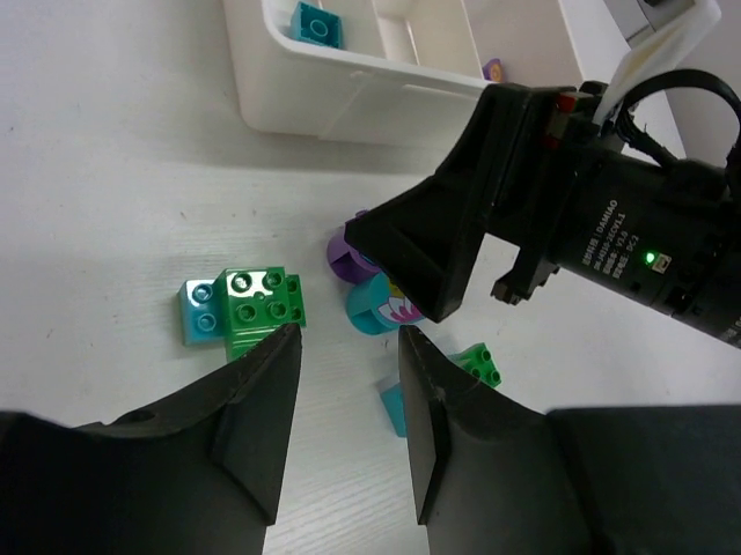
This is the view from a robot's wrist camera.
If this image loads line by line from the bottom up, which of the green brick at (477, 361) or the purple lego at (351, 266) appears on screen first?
The green brick
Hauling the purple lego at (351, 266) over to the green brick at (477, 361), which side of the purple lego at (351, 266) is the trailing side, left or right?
Left
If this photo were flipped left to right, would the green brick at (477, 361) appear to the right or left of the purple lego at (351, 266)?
Left
